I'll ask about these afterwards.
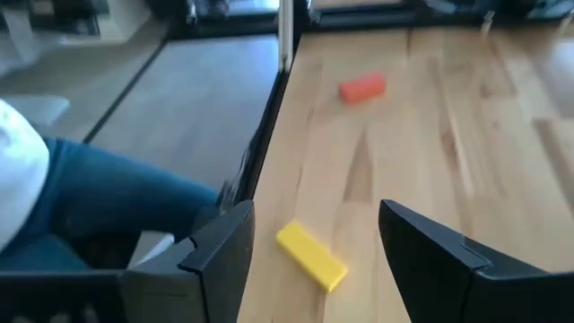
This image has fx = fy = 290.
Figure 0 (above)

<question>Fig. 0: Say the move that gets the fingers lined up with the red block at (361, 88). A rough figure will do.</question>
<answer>Right: 86 millimeters; up: 10 millimeters</answer>
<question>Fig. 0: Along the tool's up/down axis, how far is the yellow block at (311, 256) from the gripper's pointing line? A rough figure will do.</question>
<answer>Down: 116 millimeters</answer>
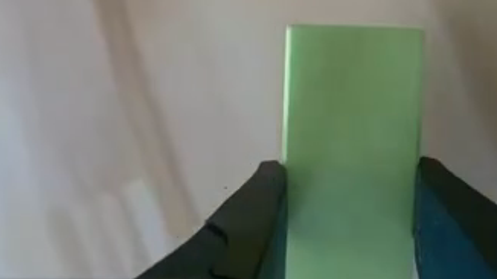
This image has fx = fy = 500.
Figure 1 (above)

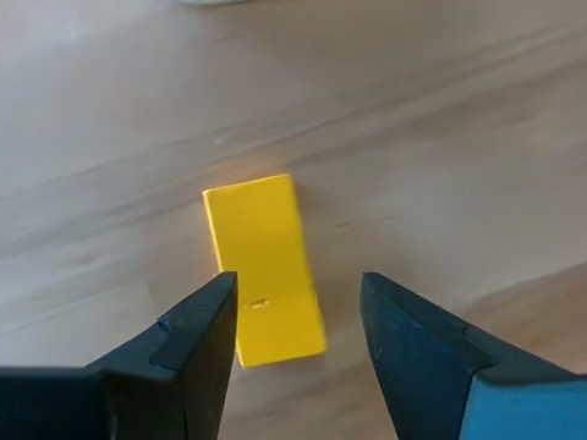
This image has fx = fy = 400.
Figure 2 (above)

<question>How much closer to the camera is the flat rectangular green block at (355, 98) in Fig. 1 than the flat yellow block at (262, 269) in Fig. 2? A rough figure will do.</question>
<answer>28 millimeters</answer>
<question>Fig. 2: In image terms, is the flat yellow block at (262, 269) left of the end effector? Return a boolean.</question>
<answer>True</answer>
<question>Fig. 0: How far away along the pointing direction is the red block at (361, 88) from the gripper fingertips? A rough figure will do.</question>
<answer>328 millimeters</answer>
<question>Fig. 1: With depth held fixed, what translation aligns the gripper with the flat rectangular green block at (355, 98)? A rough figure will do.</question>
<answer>Right: 1 millimeter; up: 21 millimeters</answer>
